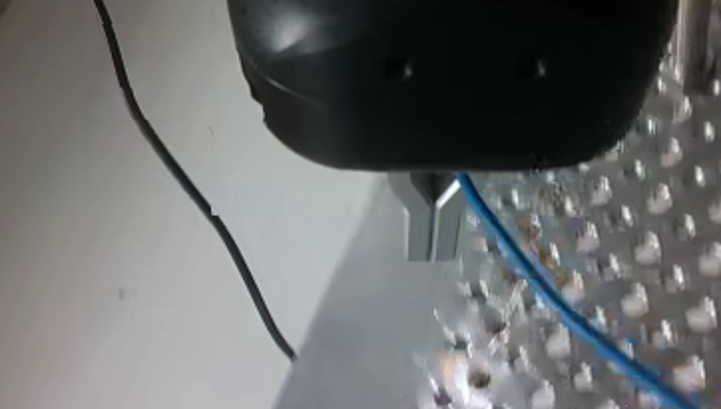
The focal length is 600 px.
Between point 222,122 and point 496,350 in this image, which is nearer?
point 496,350

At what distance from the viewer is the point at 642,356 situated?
19.0cm

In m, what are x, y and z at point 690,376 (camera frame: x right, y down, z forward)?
(0.101, 0.053, 0.182)

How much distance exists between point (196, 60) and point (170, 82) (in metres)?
0.021

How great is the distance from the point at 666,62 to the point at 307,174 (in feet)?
0.536

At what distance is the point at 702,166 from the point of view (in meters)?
0.214

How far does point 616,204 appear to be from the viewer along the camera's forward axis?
0.220 meters

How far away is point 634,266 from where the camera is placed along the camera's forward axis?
0.206 metres

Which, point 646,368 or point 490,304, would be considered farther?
point 490,304

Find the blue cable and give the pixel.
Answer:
(564, 320)

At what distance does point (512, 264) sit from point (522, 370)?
0.040m

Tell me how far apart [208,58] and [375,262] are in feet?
0.641

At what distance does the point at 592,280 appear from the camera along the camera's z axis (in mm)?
209

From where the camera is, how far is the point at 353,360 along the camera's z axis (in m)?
0.229

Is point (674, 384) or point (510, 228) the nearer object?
point (674, 384)

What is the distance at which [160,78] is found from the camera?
1.267 feet

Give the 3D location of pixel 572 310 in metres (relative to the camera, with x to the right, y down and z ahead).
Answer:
(0.073, 0.036, 0.205)

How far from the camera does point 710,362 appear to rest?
7.14 inches

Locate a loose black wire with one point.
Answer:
(186, 178)
